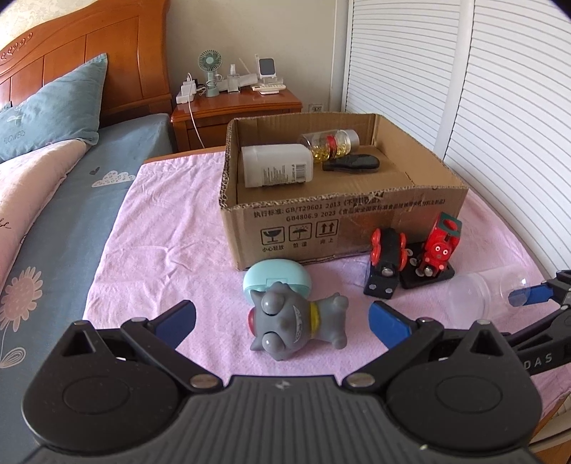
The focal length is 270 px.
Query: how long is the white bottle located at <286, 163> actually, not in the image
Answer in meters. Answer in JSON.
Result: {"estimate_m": 0.082}
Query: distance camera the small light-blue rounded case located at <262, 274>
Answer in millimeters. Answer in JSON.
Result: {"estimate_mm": 228}
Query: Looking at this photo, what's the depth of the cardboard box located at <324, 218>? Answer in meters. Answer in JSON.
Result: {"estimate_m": 0.222}
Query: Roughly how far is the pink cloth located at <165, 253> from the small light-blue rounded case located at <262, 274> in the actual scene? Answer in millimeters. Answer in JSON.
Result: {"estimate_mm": 122}
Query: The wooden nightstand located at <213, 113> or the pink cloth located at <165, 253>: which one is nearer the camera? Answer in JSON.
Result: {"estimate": "pink cloth"}
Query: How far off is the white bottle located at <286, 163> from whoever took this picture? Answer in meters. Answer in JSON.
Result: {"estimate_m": 0.301}
